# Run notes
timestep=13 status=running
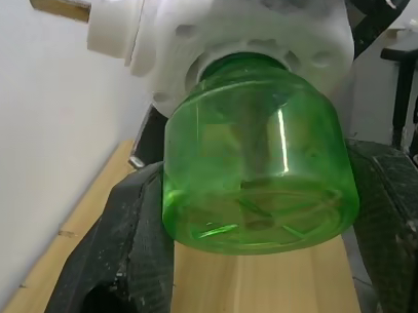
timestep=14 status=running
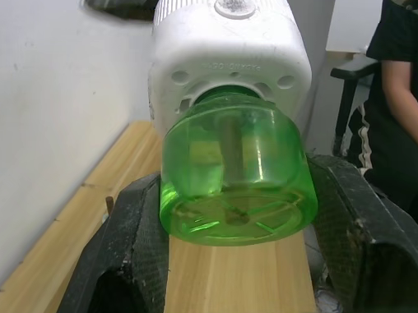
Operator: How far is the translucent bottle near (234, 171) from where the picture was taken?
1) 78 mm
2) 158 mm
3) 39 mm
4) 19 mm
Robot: 1
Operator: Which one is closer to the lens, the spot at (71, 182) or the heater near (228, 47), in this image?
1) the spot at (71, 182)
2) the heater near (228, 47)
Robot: 2
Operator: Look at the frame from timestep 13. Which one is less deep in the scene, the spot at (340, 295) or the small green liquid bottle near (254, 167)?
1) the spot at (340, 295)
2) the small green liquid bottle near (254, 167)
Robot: 2
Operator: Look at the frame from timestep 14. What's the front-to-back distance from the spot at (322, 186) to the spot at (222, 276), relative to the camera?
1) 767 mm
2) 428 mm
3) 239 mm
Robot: 3
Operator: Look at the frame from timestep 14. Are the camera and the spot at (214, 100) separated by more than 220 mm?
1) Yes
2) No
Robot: 2
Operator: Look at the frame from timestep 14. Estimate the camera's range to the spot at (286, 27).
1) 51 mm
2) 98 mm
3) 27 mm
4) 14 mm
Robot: 2
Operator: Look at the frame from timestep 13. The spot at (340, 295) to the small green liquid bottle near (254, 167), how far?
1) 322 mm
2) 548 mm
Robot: 1
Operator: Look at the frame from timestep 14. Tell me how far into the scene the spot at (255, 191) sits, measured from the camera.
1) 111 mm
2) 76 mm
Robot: 2
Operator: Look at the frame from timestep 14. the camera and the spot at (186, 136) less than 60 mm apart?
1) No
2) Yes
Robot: 1
